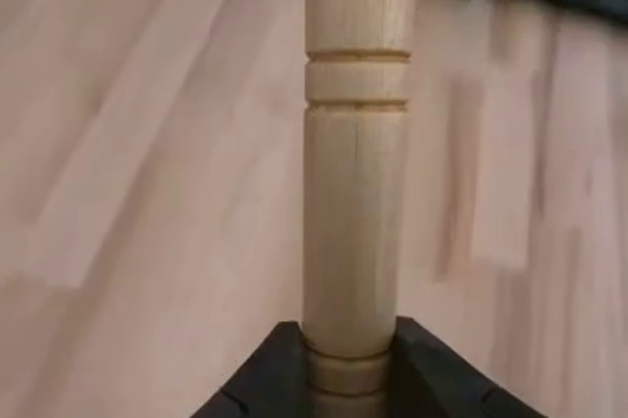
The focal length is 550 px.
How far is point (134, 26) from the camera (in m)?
0.435
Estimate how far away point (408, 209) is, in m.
0.388
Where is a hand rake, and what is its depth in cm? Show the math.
Location: (354, 163)
Edge pixels: (304, 245), (397, 246)
Apparent span = sqrt((397 - 304)^2 + (246 - 245)^2) = 93 px
True span: about 1.6 cm
Depth = focal length * true span / apparent span = 550 * 1.6 / 93 = 9.5 cm
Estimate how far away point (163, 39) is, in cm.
43.2
